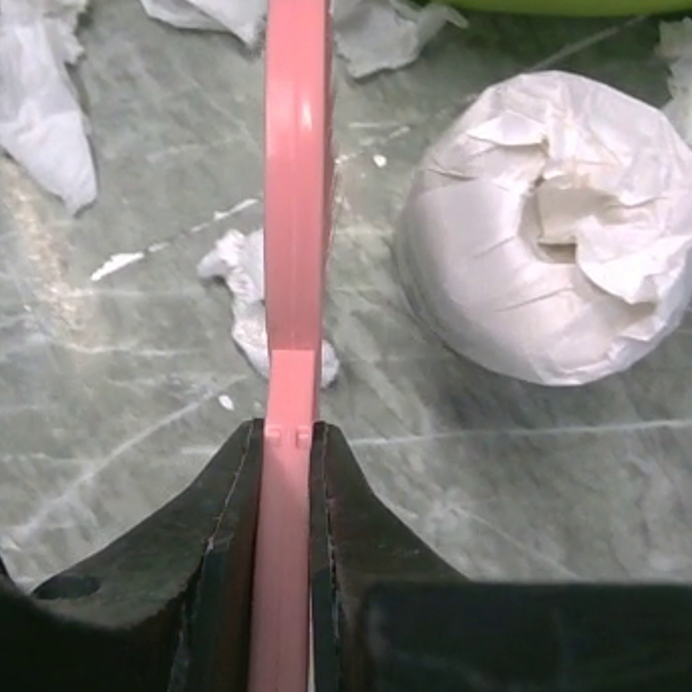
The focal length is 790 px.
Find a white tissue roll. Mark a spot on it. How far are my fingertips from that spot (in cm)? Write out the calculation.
Where the fingertips would meet: at (288, 442), depth ≈ 14.9 cm
White tissue roll: at (558, 222), depth ≈ 29.1 cm
Forward = object depth - fingertip depth = 29.1 - 14.9 = 14.2 cm
Right of the fingertips ≈ 9.4 cm
Down from the fingertips ≈ -6.3 cm
Total distance = √(forward² + right² + down²) = √(14.2² + 9.4² + (-6.3)²) = 18.2 cm
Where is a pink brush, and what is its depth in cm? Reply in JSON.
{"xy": [298, 47], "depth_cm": 12.7}
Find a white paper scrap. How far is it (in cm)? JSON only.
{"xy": [17, 51], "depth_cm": 37.7}
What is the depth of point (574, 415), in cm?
39.3
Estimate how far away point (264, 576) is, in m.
0.11
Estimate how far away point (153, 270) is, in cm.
39.4
